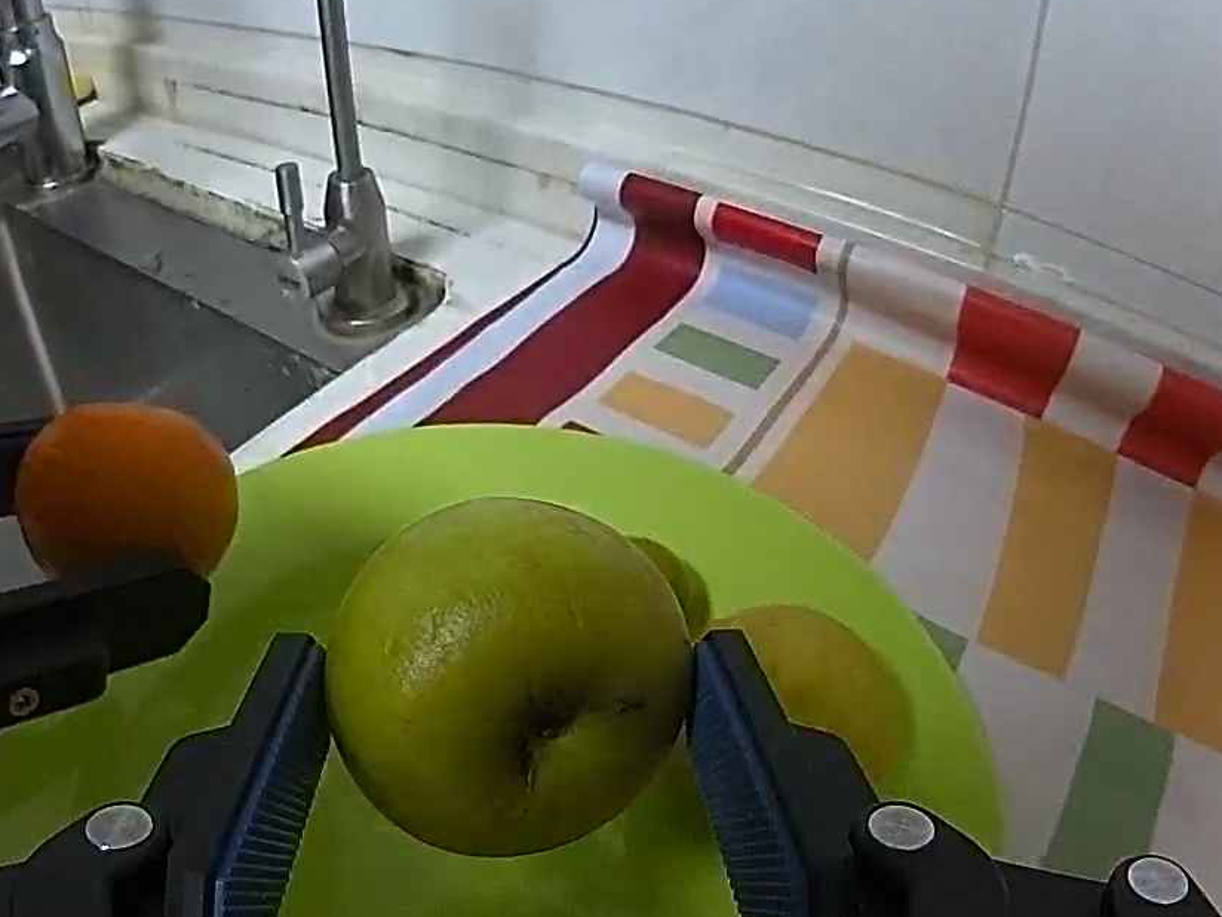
Width of the green apple at (506, 646) please. In centimetres, please.

4.5

Estimate the camera's range to the green apple at (506, 646). In centimetres, please.

10.2

What depth would a depth sensor at the camera report for the yellowish fruit at (828, 680), in centimetres?

15.6

dist the yellowish fruit at (828, 680) to the green apple at (506, 646), in centimetres?

8.4

